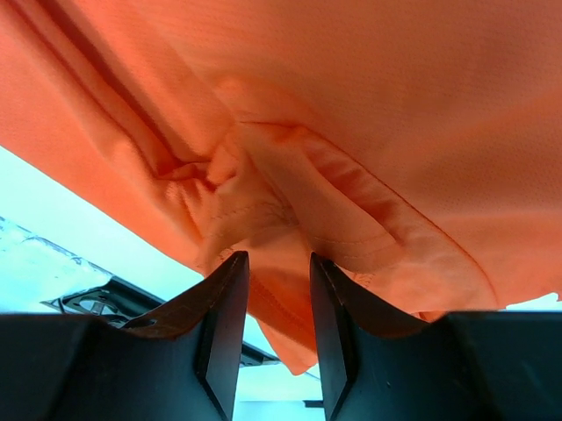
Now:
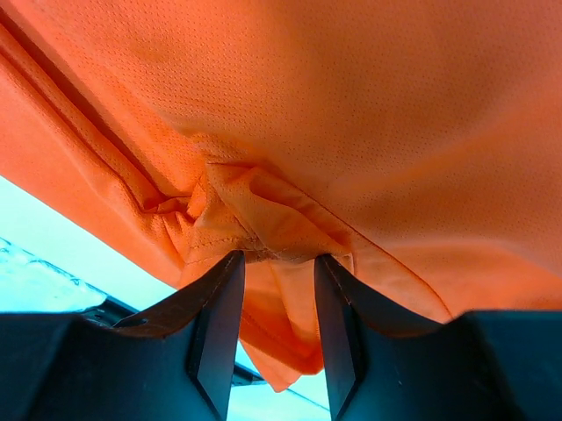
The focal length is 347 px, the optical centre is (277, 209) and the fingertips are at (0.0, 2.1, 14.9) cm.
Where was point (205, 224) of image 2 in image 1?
[229, 191]
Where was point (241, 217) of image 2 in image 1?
[274, 183]
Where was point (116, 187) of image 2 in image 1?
[125, 147]
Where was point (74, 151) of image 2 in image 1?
[75, 103]
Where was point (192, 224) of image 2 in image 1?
[214, 192]
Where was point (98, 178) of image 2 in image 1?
[104, 136]
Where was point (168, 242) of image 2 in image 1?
[184, 213]
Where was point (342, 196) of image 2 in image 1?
[396, 159]
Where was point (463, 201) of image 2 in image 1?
[543, 161]
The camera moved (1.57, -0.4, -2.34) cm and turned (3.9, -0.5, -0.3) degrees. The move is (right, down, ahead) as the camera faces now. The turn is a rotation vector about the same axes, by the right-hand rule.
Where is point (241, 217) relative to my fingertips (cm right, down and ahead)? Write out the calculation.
In image 1: (274, 183)
Lens distortion: small
Corrected for the turn = (274, 183) rotated by (-3.9, 0.5, 0.3) degrees = (277, 207)
Shift in x = 277 - 241 = 36 px
Pixels from centre = 277 - 277 = 0 px
Depth = (focal length * move right - pixels from centre * move ahead) / shift = (347 * 1.57 - 0 * (-2.34)) / 36 = (544.79 - 0) / 36 = 544.79 / 36 = 15.1 cm
Right of the camera = (x - centre x) * depth / focal length = (241 - 277) * 15.1 / 347 = -1.6 cm
Down from the camera = (y - centre y) * depth / focal length = (217 - 209) * 15.1 / 347 = 0.3 cm
Offset = (right, down, depth) - fingertips = (-1.6, 0.3, 15.1) - (0.0, 2.1, 14.9) = (-1.6, -1.8, 0.2) cm
Between the fingers? maybe
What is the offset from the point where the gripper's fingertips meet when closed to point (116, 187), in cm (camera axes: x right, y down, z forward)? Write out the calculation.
In image 1: (125, 147)
Lens distortion: small
Corrected for the turn = (125, 147) rotated by (-3.9, 0.5, 0.3) degrees = (130, 171)
Shift in y = 171 - 187 = -16 px
Pixels from centre = 171 - 209 = -38 px
Depth = (focal length * move down - pixels from centre * move ahead) / shift = (347 * (-0.4) - (-38) * (-2.34)) / (-16) = (-138.8 - 88.92) / (-16) = -227.72 / (-16) = 14.2 cm
Right of the camera = (x - centre x) * depth / focal length = (116 - 277) * 14.2 / 347 = -6.6 cm
Down from the camera = (y - centre y) * depth / focal length = (187 - 209) * 14.2 / 347 = -0.9 cm
Offset = (right, down, depth) - fingertips = (-6.6, -0.9, 14.2) - (0.0, 2.1, 14.9) = (-6.6, -3.0, -0.7) cm
Between the fingers? no
